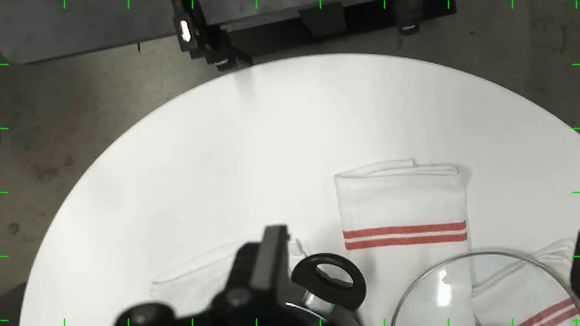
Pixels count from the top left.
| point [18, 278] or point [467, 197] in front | Point [467, 197]. |
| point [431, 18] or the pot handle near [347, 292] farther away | Point [431, 18]. |
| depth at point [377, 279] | 660 mm. |
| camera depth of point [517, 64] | 1314 mm. |
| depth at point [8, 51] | 595 mm. |
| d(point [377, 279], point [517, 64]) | 902 mm. |
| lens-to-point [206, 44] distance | 550 mm. |
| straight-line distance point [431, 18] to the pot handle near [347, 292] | 972 mm. |
